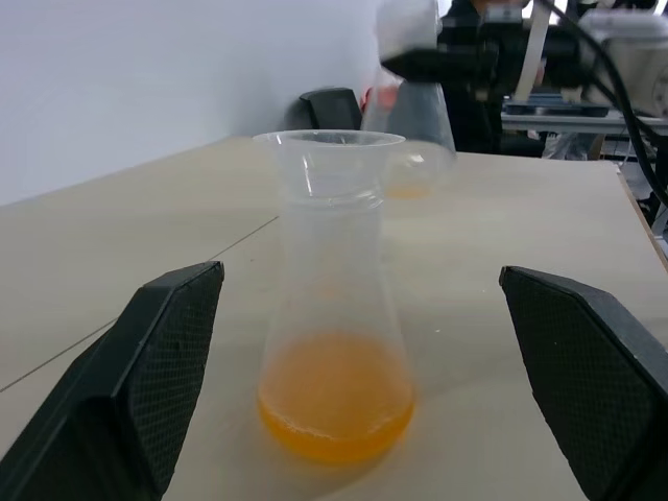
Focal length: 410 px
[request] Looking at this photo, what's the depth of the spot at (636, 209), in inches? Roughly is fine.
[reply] Approximately 21 inches
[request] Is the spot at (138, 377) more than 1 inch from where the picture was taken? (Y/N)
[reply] Y
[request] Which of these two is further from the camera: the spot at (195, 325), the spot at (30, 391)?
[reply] The spot at (30, 391)
